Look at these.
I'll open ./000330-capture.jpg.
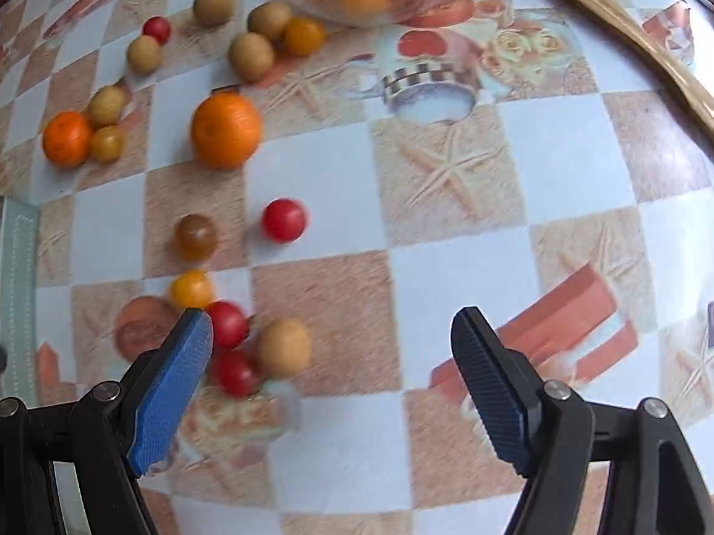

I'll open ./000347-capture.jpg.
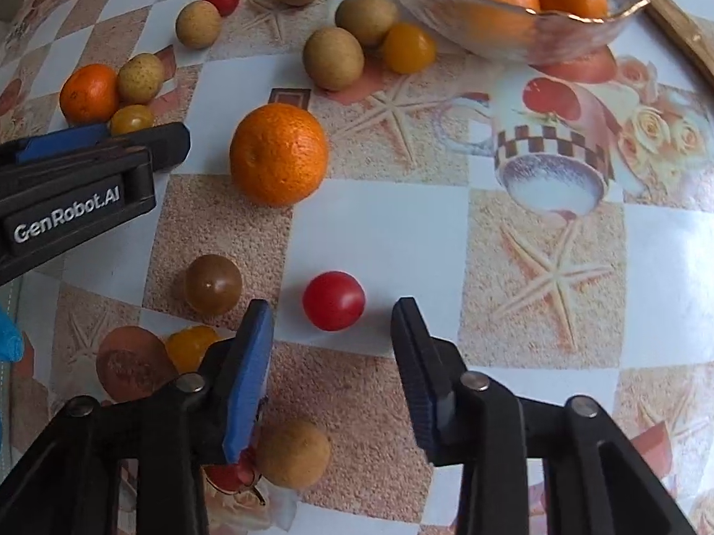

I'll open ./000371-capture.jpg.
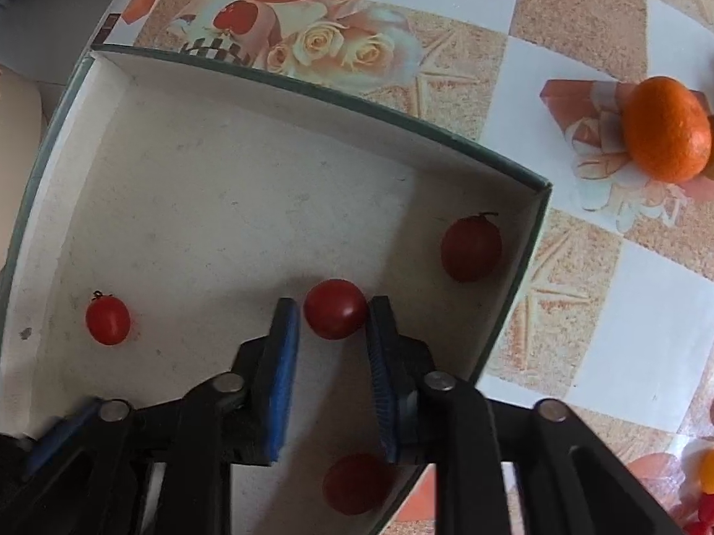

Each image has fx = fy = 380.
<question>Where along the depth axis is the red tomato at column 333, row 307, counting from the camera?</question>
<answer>Approx. 11.4 cm</answer>
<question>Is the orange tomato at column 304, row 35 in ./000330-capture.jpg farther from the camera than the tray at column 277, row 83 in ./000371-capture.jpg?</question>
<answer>Yes</answer>
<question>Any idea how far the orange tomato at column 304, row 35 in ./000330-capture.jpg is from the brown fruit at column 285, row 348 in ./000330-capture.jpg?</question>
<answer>Approx. 15.4 cm</answer>
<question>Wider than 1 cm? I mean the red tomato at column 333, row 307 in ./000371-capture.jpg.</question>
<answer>Yes</answer>
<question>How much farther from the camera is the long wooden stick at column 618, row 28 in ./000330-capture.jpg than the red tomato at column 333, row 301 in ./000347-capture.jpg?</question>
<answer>3.7 cm</answer>
